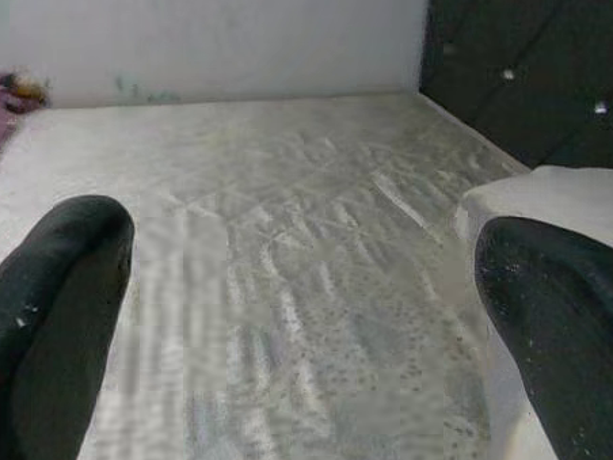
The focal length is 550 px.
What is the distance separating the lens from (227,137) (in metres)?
1.243

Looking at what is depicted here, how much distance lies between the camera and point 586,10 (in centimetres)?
94.7

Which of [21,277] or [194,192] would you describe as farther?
[194,192]

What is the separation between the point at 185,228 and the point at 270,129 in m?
0.475

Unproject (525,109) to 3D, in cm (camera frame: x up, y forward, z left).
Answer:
(24.3, 112.5, -43.7)

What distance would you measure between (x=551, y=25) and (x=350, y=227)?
544mm

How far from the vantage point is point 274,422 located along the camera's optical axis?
0.578 metres

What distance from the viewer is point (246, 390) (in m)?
0.612

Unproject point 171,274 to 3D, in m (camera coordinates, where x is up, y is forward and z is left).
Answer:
(-0.063, 0.787, 0.194)

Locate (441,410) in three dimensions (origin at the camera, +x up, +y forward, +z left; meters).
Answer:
(-0.189, 0.606, -0.140)

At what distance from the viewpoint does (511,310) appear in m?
0.095

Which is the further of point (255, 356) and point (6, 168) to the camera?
point (6, 168)

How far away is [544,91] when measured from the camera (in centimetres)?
106.8

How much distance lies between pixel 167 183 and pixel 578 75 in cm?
76.2

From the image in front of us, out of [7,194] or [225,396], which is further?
[7,194]

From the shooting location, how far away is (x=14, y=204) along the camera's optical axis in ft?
3.091

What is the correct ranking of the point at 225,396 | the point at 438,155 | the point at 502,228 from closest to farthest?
the point at 502,228, the point at 225,396, the point at 438,155

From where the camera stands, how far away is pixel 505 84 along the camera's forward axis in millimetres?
1178

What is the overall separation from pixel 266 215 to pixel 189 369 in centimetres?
36.8

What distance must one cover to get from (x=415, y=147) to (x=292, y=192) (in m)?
0.353

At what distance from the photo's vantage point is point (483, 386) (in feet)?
2.112

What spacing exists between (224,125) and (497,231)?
4.127 feet

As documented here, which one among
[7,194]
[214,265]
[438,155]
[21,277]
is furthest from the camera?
[438,155]
